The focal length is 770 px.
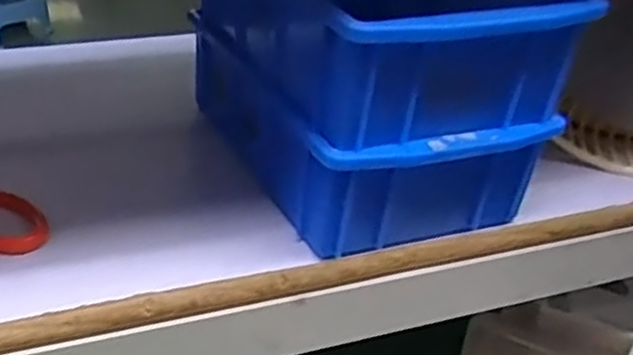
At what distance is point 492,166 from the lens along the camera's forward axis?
40.2cm

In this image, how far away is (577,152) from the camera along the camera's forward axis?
1.633ft

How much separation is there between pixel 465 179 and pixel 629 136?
17.6cm

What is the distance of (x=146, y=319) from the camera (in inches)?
13.36

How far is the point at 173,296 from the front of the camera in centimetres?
34.6

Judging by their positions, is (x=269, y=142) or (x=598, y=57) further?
(x=598, y=57)

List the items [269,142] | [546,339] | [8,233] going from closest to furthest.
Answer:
1. [8,233]
2. [269,142]
3. [546,339]

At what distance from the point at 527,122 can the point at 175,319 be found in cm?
19.2

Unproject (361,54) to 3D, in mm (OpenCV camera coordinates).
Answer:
(18, -50, 322)

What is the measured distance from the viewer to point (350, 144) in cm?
34.5

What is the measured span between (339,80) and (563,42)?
10.4 centimetres

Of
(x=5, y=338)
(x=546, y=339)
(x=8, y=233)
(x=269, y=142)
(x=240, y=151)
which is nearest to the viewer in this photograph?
(x=5, y=338)

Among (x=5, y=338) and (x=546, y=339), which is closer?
(x=5, y=338)

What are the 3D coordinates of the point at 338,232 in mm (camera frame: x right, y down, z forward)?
(10, 26, 373)

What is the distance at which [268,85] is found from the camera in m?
0.40

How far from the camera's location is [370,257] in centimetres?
39.3

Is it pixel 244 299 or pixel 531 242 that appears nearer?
pixel 244 299

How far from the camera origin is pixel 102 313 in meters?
0.33

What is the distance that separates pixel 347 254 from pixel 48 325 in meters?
0.15

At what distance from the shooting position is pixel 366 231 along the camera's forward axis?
0.38 metres

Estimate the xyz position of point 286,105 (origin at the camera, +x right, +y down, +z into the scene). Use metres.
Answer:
(-0.015, -0.035, 0.381)

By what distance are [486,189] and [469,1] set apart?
0.356 ft

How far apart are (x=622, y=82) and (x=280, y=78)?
0.23 m
